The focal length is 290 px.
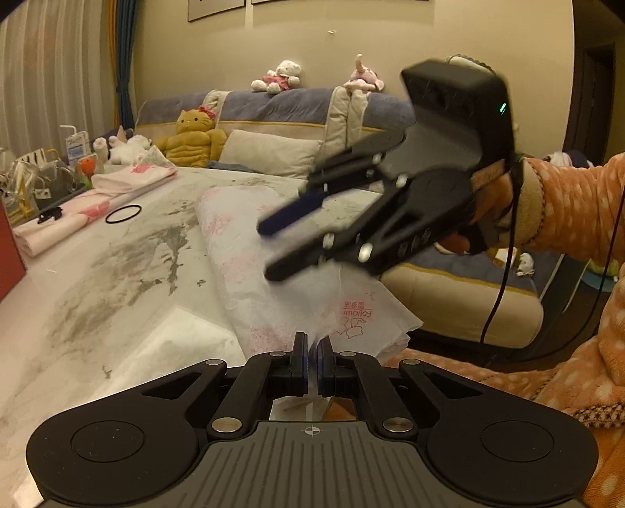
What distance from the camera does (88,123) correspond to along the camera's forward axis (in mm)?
1523

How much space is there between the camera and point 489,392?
0.211 feet

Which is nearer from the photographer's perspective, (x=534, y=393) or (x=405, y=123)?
(x=534, y=393)

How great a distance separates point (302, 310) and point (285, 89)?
5.320ft

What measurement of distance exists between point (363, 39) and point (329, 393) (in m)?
1.750

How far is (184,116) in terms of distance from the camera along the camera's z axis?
142.0 cm

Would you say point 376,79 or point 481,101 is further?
point 376,79

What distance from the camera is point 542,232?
21.7cm

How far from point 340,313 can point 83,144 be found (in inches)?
28.46

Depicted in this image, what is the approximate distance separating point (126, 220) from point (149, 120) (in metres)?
1.876

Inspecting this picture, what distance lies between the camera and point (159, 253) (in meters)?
0.261

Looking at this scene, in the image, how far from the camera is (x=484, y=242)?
8.37 inches

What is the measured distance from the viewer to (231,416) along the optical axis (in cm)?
6.1

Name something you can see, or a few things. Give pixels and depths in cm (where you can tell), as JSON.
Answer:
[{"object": "black ring", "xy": [122, 213]}, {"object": "sofa", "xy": [273, 129], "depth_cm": 137.0}, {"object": "white shopping bag", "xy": [250, 258]}, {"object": "marble table", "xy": [117, 273], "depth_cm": 23.3}]

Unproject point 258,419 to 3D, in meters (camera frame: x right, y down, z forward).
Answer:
(-0.013, 0.036, 0.064)

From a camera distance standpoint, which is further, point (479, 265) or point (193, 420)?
point (479, 265)

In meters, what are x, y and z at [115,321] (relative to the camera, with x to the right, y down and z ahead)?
(-0.151, 0.038, 0.185)

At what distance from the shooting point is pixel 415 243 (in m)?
0.142
